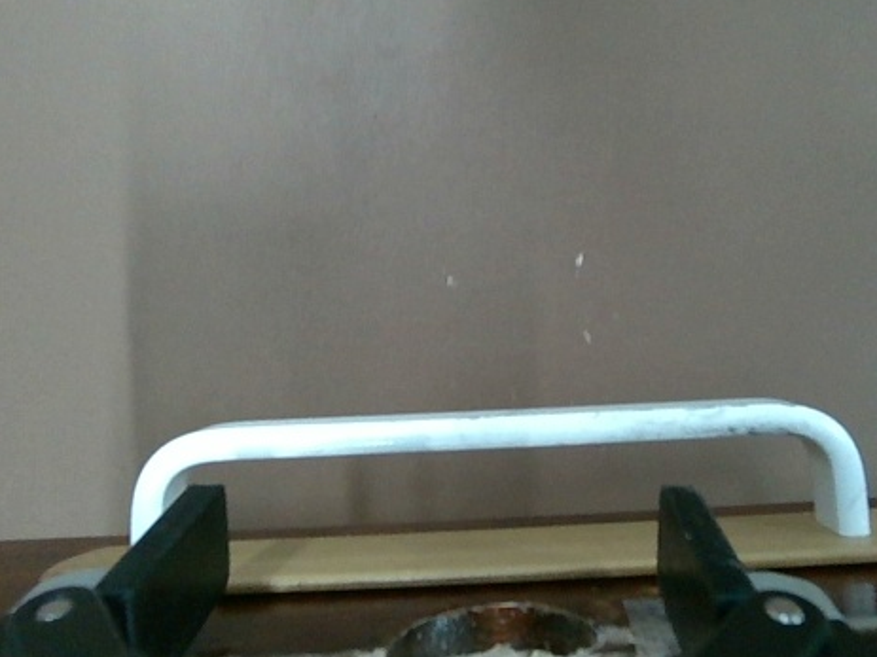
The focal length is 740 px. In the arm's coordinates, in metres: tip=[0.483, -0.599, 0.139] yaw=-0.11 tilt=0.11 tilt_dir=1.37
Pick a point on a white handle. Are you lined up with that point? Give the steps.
White handle: at (421, 432)
Where the gripper would land: (462, 405)
Offset right in the picture ~ -0.007 m
Offset up in the picture ~ 0.015 m, ignoring height (the point only appears below the landing spot because of the viewpoint)
Picture right, in the arm's axes = (cos(yaw), sin(yaw)) = (cos(-0.11), sin(-0.11)) = (0.994, -0.110)
Picture up, in the arm's axes = (-sin(yaw), cos(yaw)) = (0.110, 0.994)
Move = offset right * picture right + offset up * picture up = -0.007 * (0.994, -0.110) + 0.015 * (0.110, 0.994) = (-0.005, 0.016) m
New position = tip + move = (0.483, -0.599) + (-0.005, 0.016) = (0.478, -0.583) m
Length of the move = sqrt((-0.005)**2 + 0.016**2) = 0.017 m
Lined up (within 0.02 m)? 0.017 < 0.02, so yes
